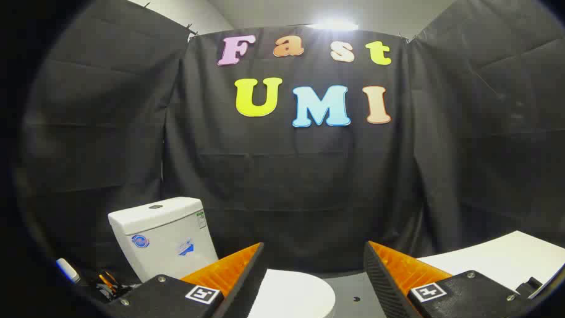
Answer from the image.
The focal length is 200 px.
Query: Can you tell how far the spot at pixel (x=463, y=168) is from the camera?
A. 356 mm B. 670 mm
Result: B
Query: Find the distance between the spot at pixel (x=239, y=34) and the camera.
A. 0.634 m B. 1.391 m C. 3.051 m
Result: B
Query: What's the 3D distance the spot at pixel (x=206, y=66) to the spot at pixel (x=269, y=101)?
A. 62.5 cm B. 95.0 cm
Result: A
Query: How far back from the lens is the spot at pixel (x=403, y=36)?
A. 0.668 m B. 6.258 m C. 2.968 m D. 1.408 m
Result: D
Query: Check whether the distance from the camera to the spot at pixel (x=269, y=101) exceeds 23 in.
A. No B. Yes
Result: B
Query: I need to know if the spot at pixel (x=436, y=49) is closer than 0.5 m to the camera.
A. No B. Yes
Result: A
